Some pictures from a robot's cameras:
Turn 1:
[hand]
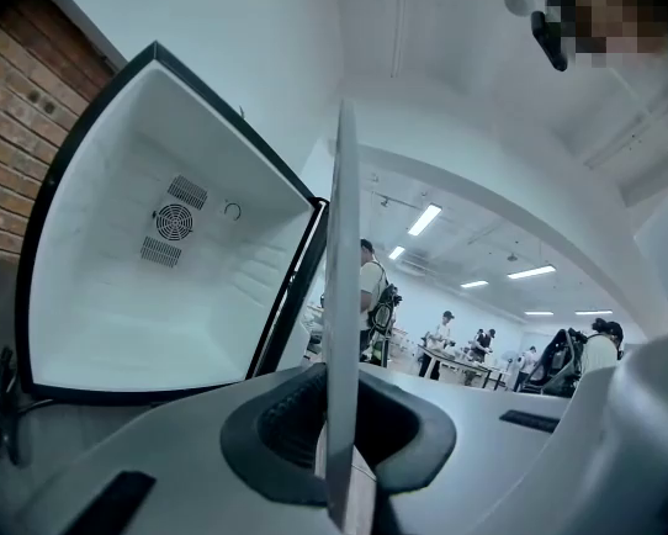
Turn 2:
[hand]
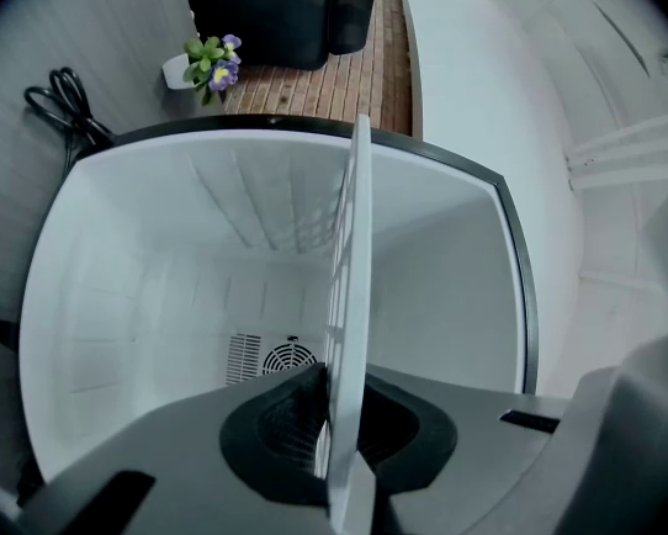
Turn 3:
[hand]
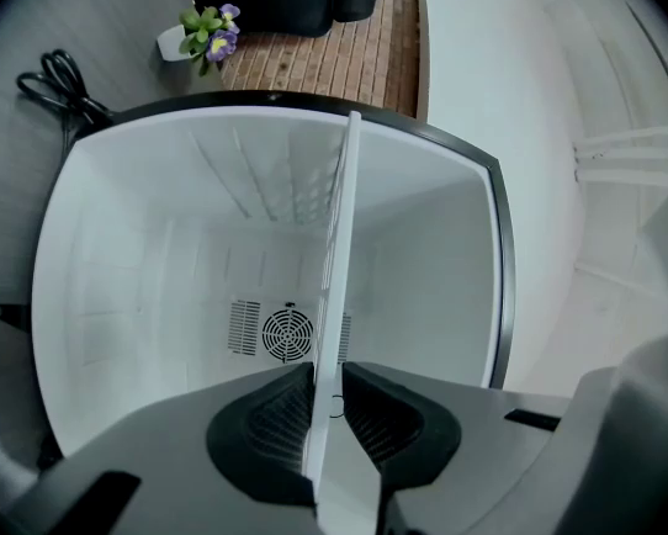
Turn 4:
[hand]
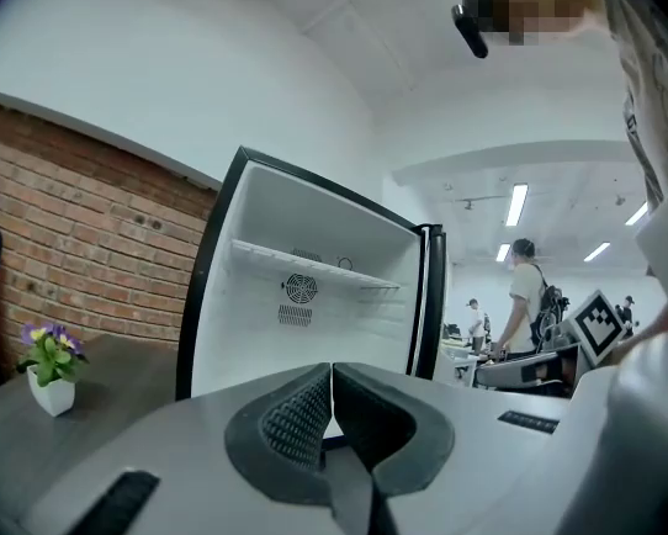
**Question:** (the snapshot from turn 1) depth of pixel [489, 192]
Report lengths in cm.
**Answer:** Approx. 108 cm

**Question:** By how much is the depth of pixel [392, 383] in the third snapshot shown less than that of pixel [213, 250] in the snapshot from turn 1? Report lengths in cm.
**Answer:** 35 cm

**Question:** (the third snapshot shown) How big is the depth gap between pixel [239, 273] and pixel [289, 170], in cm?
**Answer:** Approx. 12 cm

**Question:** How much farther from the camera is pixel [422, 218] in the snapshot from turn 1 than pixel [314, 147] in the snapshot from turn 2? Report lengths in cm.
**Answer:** 301 cm

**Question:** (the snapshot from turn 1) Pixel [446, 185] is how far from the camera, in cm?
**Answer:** Approx. 126 cm

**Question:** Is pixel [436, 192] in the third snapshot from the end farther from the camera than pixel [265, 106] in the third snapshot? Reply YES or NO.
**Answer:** YES

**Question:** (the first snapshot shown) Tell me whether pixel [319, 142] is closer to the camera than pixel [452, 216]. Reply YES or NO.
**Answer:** YES

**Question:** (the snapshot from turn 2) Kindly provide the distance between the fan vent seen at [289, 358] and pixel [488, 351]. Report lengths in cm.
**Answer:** Approx. 23 cm

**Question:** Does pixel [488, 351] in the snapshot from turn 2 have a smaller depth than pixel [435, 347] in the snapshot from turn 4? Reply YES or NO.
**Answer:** YES

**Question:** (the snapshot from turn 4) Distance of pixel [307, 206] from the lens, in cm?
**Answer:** Approx. 33 cm

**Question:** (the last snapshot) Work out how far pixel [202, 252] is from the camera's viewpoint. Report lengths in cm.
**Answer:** Approx. 20 cm

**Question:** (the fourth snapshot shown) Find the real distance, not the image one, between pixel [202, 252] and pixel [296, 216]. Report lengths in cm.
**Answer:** Approx. 20 cm

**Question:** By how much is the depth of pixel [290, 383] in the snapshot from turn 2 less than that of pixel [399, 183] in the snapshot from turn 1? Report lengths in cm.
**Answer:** 278 cm

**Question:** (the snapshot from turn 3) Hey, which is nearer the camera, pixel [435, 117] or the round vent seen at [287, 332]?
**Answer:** The round vent seen at [287, 332]

